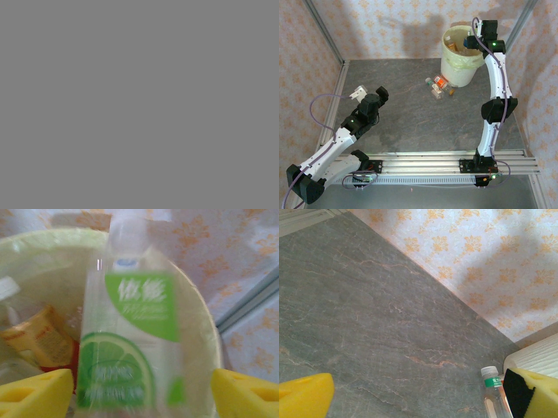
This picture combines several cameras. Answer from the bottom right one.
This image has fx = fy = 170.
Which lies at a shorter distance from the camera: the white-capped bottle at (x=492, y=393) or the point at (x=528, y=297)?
The nearer one is the white-capped bottle at (x=492, y=393).
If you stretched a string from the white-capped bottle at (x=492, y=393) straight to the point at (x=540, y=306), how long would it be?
31.6 centimetres or so.
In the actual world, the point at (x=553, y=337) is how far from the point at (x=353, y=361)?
Close to 51.4 centimetres.
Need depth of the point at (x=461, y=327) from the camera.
Roughly 53.7 centimetres from the viewpoint.
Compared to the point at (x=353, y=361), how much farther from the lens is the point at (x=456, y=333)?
Roughly 19.9 centimetres farther from the camera.
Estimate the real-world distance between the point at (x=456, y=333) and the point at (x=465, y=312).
Close to 11.7 centimetres.
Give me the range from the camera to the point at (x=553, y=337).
Close to 47.6 centimetres.
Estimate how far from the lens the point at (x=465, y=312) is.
The depth is 59.3 centimetres.
